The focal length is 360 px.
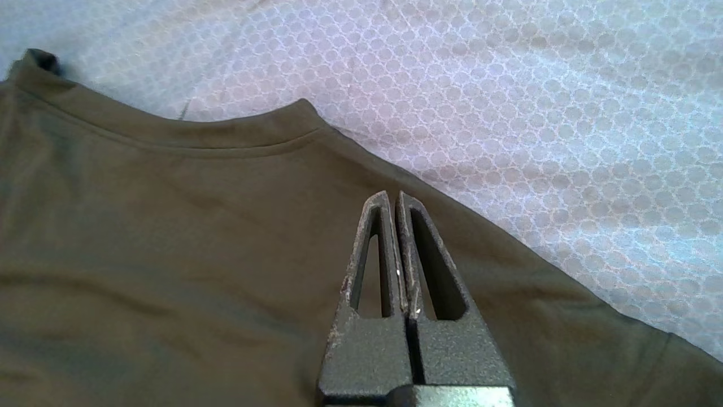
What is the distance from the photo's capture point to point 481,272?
0.157 m

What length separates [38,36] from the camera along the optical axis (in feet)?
0.817

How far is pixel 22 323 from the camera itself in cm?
19.4

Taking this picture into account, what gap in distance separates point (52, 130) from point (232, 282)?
14.9 cm

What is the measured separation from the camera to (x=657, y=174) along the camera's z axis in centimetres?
15.2

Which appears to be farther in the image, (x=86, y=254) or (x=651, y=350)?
(x=86, y=254)

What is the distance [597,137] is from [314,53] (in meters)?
0.141

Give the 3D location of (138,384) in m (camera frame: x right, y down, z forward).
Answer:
(-0.111, 0.088, 0.177)

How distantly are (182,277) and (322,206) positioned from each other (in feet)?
0.266

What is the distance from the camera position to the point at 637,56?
0.523 ft

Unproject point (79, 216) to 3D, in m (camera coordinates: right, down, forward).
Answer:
(-0.157, 0.007, 0.199)

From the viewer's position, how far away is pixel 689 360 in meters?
0.136

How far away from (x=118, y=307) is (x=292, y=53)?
16.0cm

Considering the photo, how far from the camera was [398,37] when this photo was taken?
0.180 m

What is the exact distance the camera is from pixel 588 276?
0.153 m

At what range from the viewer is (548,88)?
6.51 inches

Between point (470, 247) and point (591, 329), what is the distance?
57 mm

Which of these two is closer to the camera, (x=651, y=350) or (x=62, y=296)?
(x=651, y=350)

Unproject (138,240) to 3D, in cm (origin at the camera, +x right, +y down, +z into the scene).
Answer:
(-11.9, 1.9, 19.2)

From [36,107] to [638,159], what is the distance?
32.3 centimetres
